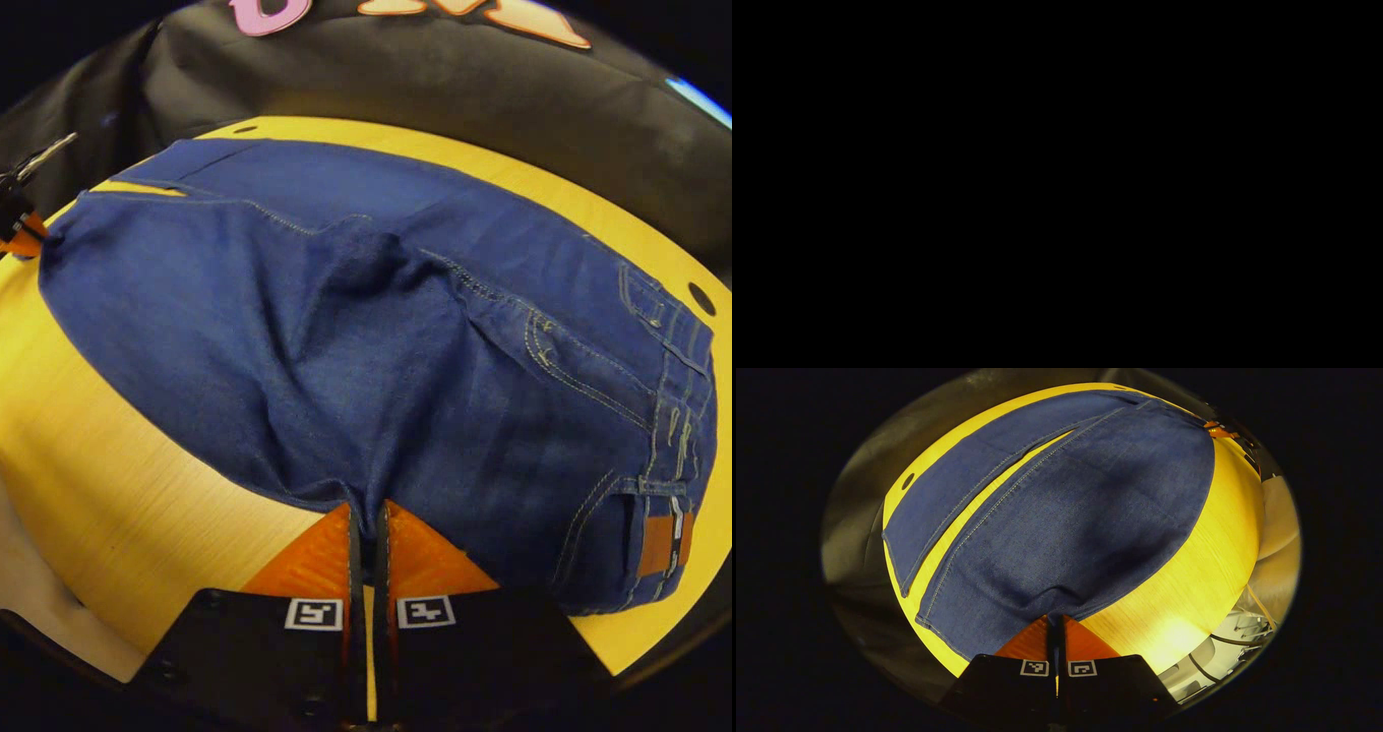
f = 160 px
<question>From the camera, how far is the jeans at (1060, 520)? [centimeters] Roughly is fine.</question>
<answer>13</answer>
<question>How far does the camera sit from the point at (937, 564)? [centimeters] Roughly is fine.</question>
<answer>16</answer>
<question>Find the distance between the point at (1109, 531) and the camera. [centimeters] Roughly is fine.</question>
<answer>13</answer>
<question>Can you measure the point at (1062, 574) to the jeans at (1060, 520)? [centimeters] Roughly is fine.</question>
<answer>5</answer>
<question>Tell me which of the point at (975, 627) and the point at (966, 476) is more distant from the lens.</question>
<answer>point at (966, 476)</answer>
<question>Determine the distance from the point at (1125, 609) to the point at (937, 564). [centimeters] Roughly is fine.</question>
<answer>22</answer>
